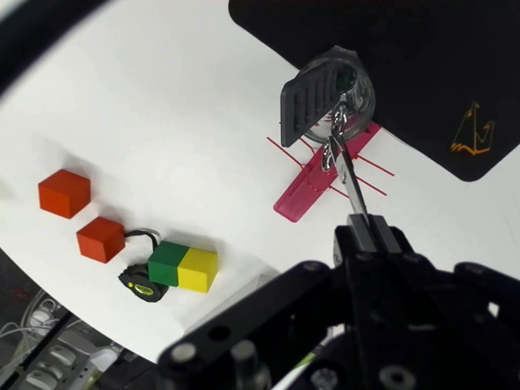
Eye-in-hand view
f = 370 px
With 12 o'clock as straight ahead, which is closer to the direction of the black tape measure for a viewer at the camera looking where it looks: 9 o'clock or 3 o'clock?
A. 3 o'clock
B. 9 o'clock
B
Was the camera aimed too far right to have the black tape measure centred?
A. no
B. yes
B
